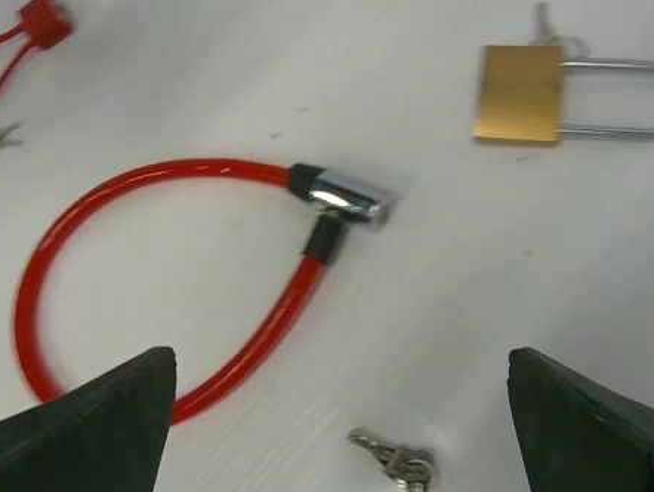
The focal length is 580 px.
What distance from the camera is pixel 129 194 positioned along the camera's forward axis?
1.283 ft

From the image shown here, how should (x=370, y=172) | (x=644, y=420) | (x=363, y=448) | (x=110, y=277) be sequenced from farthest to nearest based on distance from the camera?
1. (x=110, y=277)
2. (x=370, y=172)
3. (x=363, y=448)
4. (x=644, y=420)

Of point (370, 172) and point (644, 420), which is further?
point (370, 172)

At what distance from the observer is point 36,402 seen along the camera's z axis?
0.359m

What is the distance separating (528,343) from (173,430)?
0.666 ft

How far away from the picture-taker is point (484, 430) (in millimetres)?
283

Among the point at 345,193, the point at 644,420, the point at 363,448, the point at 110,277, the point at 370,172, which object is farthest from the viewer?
the point at 110,277

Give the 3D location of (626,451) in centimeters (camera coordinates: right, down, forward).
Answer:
(4.5, 3.1, 8.3)

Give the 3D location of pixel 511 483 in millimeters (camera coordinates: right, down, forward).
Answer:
(90, 116, 272)

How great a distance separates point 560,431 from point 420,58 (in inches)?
11.77

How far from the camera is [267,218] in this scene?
35.8 centimetres

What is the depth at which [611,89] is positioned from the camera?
32.6 cm

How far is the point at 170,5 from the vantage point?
43.8 cm

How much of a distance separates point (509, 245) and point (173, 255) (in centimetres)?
20.2

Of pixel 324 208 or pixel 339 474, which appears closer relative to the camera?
pixel 339 474

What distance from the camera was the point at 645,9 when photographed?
1.108 ft

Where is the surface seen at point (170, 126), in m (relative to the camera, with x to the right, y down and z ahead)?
(-0.105, -0.080, 0.401)

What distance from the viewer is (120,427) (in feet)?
0.367

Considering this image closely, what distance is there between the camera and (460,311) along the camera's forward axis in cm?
30.7

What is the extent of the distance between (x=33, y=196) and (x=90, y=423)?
0.361 m

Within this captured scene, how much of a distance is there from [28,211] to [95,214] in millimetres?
56

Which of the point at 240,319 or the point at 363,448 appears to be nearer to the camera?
the point at 363,448

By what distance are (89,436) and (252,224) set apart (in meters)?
0.265
